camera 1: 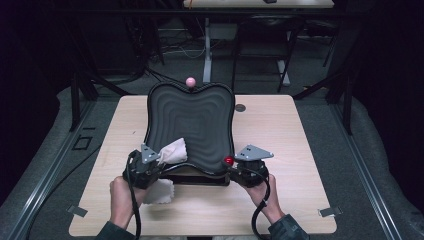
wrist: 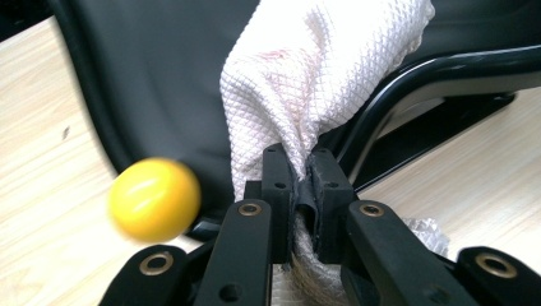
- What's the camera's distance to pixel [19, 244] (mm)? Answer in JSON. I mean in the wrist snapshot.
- {"answer_mm": 254}
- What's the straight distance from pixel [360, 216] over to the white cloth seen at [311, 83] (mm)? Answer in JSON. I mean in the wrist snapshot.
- {"answer_mm": 53}
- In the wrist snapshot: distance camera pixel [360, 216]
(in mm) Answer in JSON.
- {"answer_mm": 68}
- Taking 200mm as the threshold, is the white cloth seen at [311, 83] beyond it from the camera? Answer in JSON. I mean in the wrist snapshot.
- {"answer": false}
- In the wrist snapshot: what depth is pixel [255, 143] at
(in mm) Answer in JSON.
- {"answer_mm": 110}
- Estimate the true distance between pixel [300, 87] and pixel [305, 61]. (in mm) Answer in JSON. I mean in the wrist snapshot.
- {"answer_mm": 10}
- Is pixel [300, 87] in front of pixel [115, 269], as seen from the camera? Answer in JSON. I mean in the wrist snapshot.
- {"answer": true}
